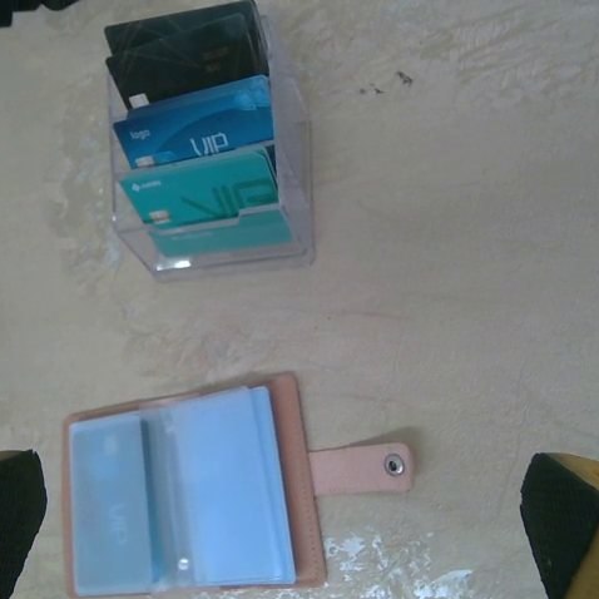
Operator: Should a helper move the blue credit card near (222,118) left or right, as seen here, to put it in line with the gripper?
Robot: Right
Operator: For moving the wallet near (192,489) to the blue credit card, state the direction in the image: up or down.
Robot: Up
Operator: is the robot hand on the right or left of the wallet in this shot?
Robot: Right
Operator: If the gripper moves 30 cm straight forward, do its fingertips overshoot the position level with the blue credit card?
Robot: Yes
